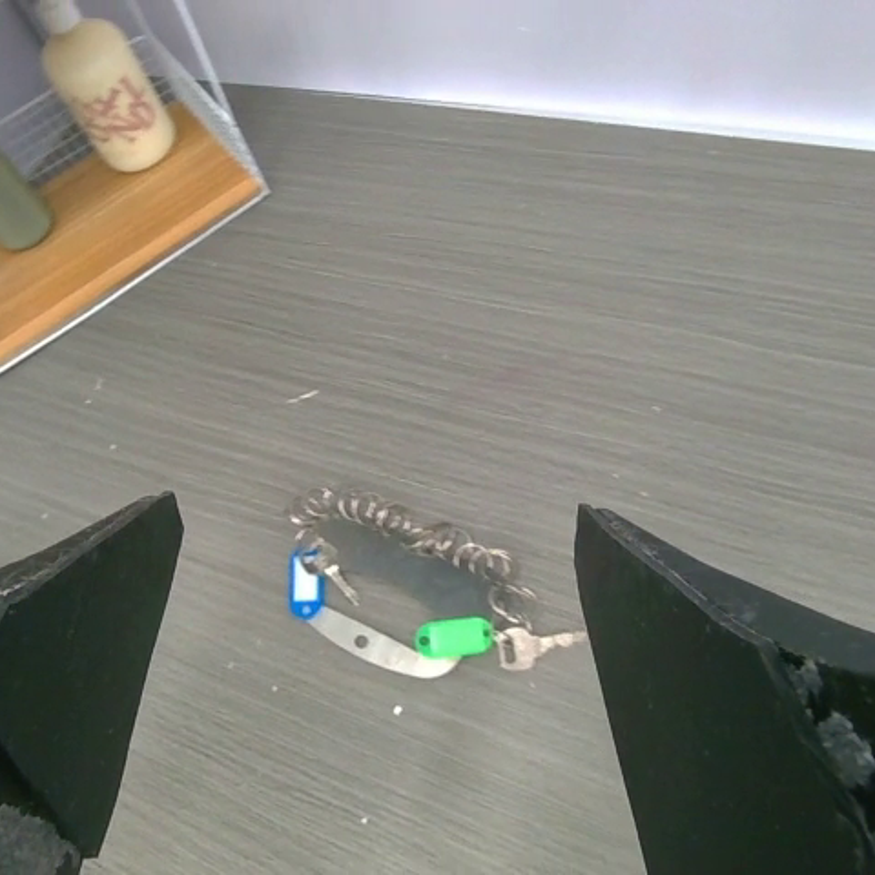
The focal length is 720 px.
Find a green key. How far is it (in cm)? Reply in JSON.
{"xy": [462, 637], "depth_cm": 42.8}
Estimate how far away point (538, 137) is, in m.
0.620
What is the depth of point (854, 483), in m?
0.429
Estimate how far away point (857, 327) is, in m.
0.475
